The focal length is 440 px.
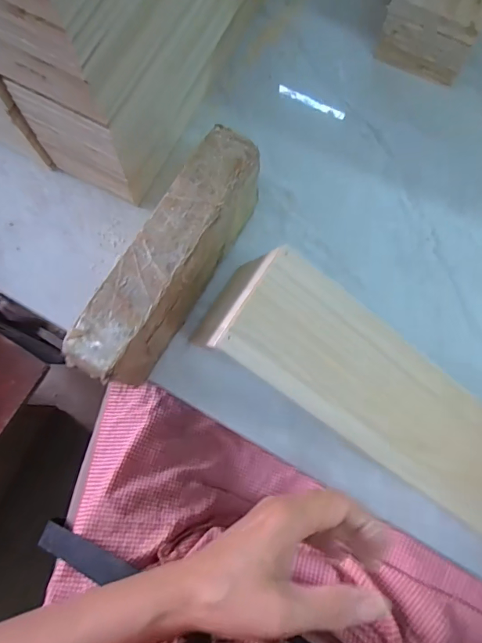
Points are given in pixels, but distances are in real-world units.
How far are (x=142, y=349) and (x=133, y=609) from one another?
0.170m

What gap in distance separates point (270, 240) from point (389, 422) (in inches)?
7.92

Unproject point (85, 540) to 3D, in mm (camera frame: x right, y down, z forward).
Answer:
(-156, 220, 437)

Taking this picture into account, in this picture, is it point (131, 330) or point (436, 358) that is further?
point (436, 358)

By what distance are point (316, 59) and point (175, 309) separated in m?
0.327

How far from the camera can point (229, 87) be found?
0.461 m

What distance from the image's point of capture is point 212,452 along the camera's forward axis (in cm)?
54.3

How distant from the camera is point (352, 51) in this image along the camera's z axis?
47.2 cm

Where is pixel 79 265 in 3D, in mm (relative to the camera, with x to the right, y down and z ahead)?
(-157, -54, 424)

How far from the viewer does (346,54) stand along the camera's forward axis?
0.472 m

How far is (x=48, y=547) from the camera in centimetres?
44.2

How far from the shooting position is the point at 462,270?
1.404 ft

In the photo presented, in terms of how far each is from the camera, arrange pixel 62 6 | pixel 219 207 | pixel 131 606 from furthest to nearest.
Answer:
pixel 219 207 → pixel 131 606 → pixel 62 6

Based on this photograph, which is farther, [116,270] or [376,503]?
[376,503]

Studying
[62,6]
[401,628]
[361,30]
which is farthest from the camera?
[361,30]

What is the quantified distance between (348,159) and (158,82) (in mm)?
212

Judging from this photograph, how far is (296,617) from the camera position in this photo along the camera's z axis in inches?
9.88

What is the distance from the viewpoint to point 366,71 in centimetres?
46.9

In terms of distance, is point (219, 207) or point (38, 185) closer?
point (219, 207)

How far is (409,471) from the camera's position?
0.342m

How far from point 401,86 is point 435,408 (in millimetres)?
341

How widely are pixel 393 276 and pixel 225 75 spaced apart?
0.277 meters

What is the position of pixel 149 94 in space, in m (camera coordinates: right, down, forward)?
(-0.069, -0.171, 0.329)
